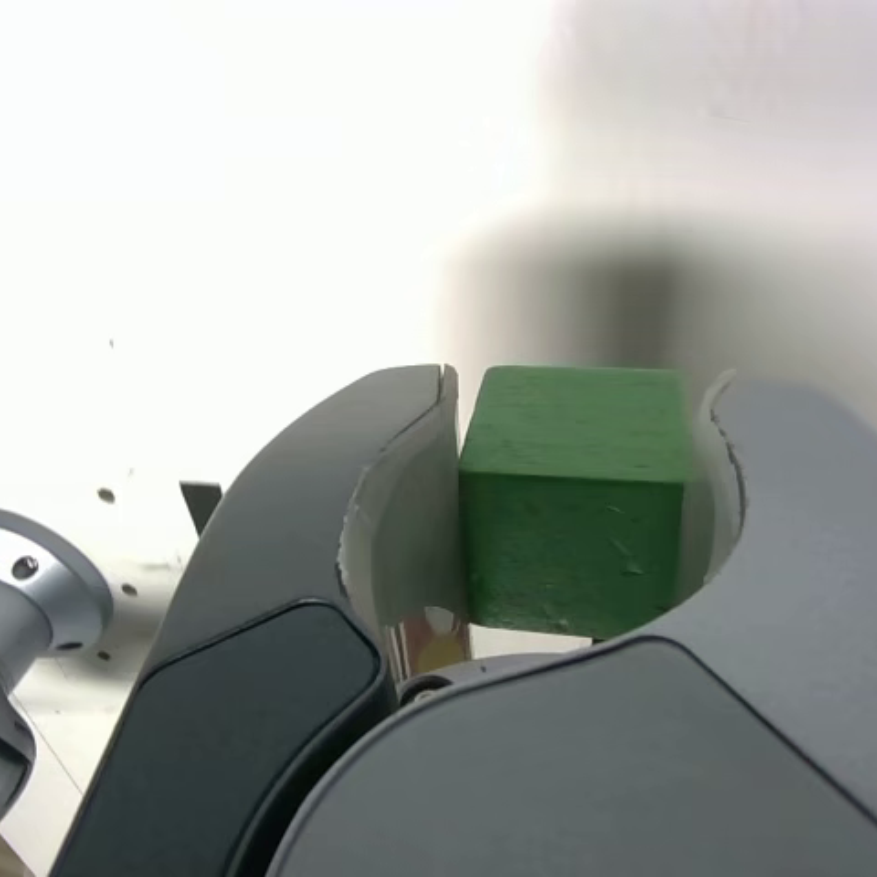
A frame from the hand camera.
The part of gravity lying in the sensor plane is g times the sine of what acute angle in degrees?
37
